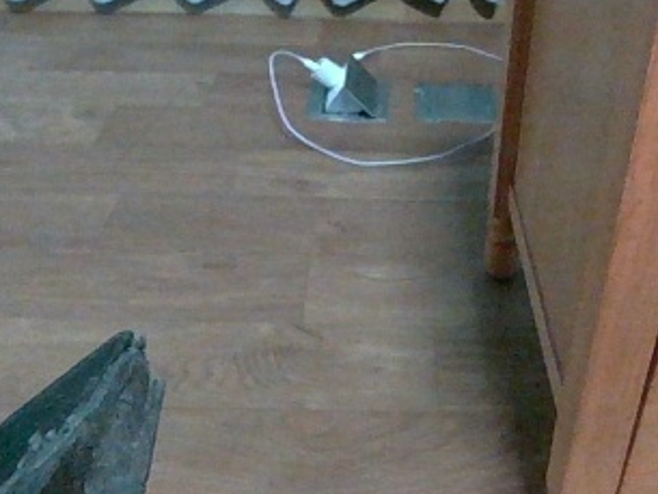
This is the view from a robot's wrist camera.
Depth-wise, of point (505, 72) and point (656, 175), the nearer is point (656, 175).
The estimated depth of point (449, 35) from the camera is 1.493m.
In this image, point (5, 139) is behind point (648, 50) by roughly 0.839m.
